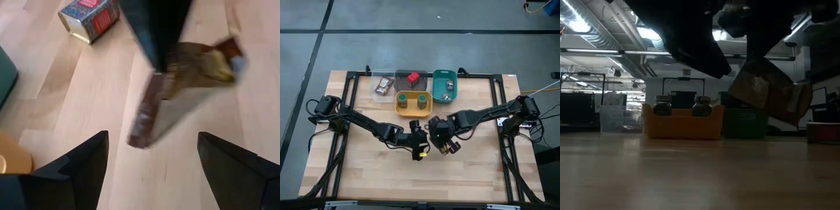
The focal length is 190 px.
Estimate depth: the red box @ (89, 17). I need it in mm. 293
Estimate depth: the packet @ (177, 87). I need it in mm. 127
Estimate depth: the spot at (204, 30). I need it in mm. 312
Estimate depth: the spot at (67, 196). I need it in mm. 55
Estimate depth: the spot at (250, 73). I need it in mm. 262
